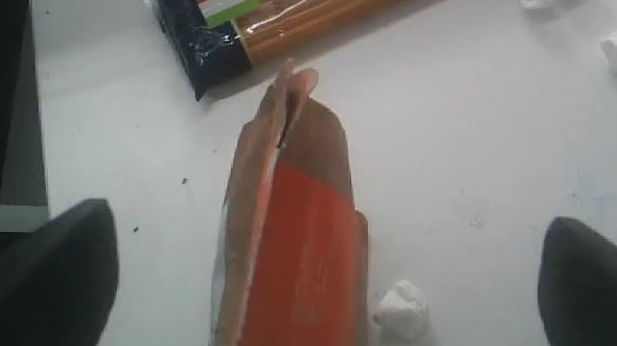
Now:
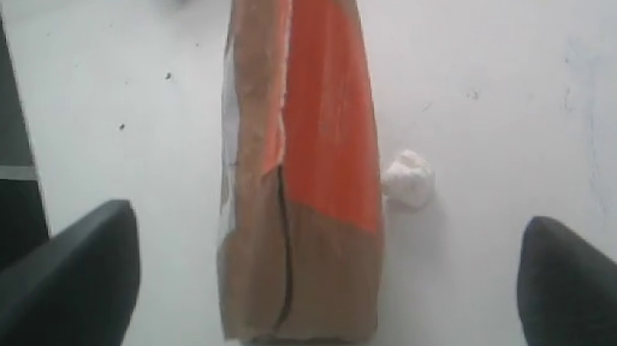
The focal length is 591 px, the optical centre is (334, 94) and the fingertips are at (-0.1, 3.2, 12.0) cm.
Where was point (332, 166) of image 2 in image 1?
out of view
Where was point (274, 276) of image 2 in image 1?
out of view
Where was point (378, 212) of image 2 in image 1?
out of view
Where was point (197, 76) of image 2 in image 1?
[211, 185]
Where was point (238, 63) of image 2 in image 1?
[231, 225]
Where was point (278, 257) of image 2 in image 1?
out of view
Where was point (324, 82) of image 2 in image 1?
[301, 266]
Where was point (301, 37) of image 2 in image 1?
[282, 229]
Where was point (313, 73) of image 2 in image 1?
[291, 261]
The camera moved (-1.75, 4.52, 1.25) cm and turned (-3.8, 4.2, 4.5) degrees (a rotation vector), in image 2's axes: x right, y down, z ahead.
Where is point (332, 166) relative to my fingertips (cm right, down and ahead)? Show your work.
In image 1: out of view, so can't triangulate
Depth ~ 17.4 cm
Right of the camera = (x - centre x) * depth / focal length = (332 - 334) * 17.4 / 591 = -0.1 cm
Down from the camera = (y - centre y) * depth / focal length = (166 - 94) * 17.4 / 591 = 2.1 cm
From the fingertips = (right, down, depth) - fingertips = (-0.1, 2.1, 17.4) - (-0.1, 3.2, 12.0) = (0.0, -1.1, 5.4) cm
Would closing now pinch that exact spot? no
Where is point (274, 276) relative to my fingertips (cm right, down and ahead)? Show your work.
In image 1: out of view, so can't triangulate
Depth ~ 16.3 cm
Right of the camera = (x - centre x) * depth / focal length = (274 - 334) * 16.3 / 591 = -1.7 cm
Down from the camera = (y - centre y) * depth / focal length = (276 - 94) * 16.3 / 591 = 5.0 cm
From the fingertips = (right, down, depth) - fingertips = (-1.7, 5.0, 16.3) - (-0.1, 3.2, 12.0) = (-1.6, 1.8, 4.3) cm
Would closing now pinch that exact spot? no
